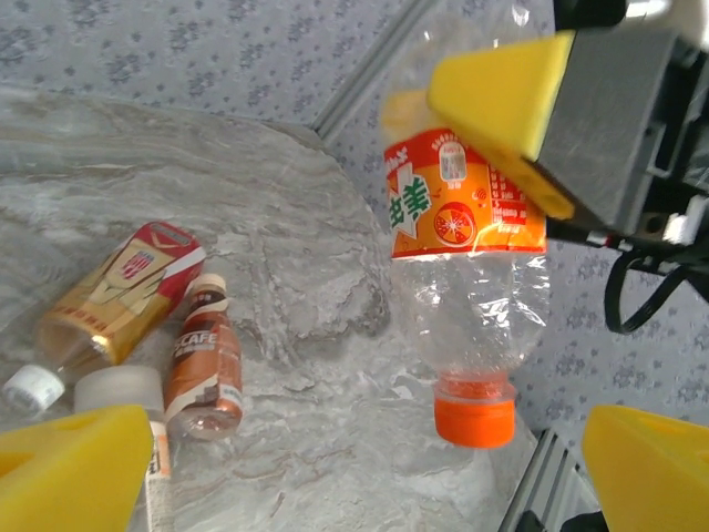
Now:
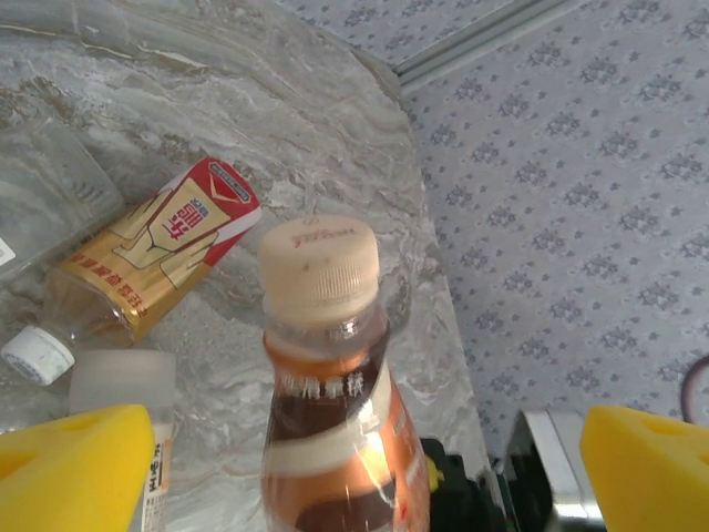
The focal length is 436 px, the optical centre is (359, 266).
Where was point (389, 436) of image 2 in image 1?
moved
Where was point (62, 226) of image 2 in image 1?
[37, 305]
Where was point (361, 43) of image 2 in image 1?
[272, 116]
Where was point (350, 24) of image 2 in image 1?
[254, 104]
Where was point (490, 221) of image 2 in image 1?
hidden
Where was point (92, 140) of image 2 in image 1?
[48, 239]
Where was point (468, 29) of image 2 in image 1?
[353, 71]
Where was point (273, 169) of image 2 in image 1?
[214, 226]
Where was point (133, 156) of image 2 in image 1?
[85, 243]
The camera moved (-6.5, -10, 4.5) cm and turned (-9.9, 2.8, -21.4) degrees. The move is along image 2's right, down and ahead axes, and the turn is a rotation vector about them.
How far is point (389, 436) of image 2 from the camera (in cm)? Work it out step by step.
In image 1: it moved, so can't triangulate
Estimated depth: about 13.1 cm
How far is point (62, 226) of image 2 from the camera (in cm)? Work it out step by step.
In image 1: (37, 305)
Lens distortion: small
With the camera's turn undone = (37, 305) rotated by (9.9, -2.8, 21.4) degrees = (18, 99)
Parallax in y = 99 - 226 = -127 px
Pixels from centre = 99 - 266 = -167 px
Depth = (focal length * move down - pixels from centre * move ahead) / parallax = (436 * (-10) - (-167) * 4.5) / (-127) = (-4360 - (-751.5)) / (-127) = -3608.5 / (-127) = 28.4 cm
